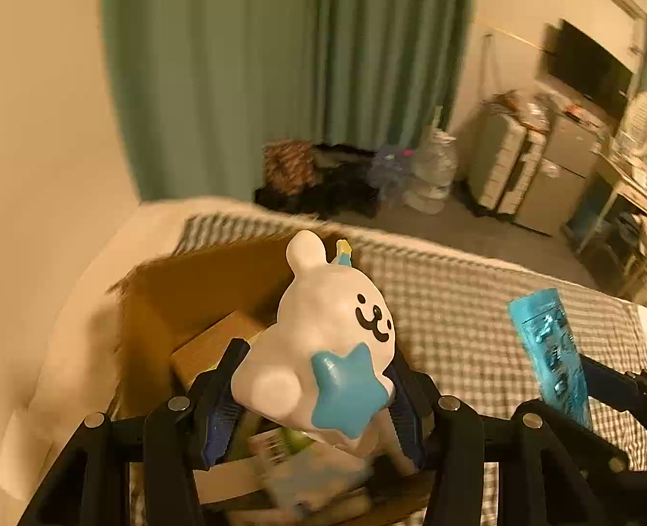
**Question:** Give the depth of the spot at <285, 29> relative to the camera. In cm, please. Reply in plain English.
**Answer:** I'd estimate 104.5 cm.

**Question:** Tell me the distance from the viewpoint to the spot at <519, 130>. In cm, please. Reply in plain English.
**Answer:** I'd say 118.5 cm.

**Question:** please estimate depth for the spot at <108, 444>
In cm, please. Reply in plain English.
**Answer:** The spot at <108, 444> sits about 5.8 cm away.

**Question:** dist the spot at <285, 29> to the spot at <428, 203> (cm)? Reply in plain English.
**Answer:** I'd say 114.1 cm.

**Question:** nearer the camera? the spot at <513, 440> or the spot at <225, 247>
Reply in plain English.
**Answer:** That would be the spot at <513, 440>.

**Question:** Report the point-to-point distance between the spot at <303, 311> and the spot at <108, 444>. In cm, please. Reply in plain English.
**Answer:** Best guess: 7.7 cm.

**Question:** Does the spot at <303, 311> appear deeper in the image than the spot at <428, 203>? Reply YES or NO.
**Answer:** NO.

